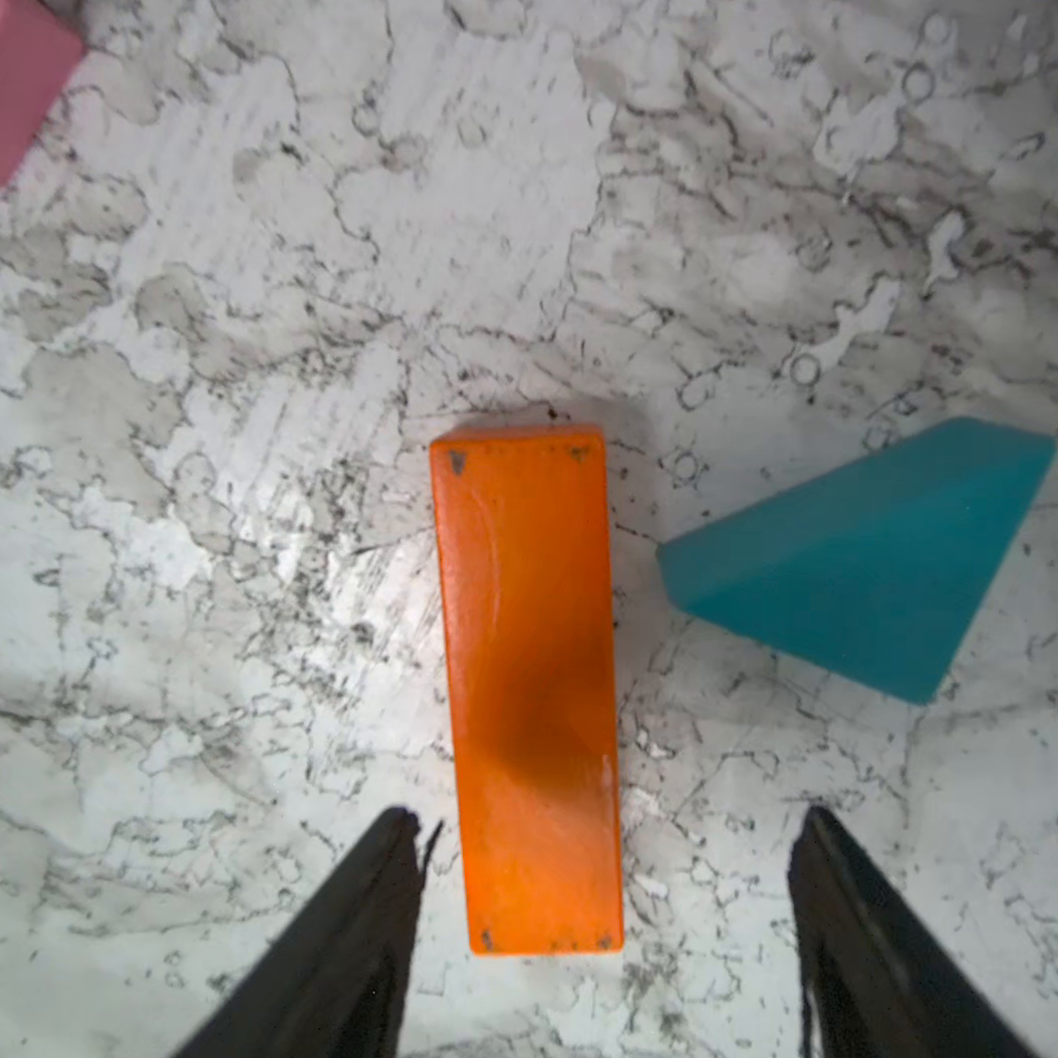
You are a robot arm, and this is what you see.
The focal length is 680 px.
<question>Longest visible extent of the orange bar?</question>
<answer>0.088 metres</answer>
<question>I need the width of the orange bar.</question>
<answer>0.027 metres</answer>
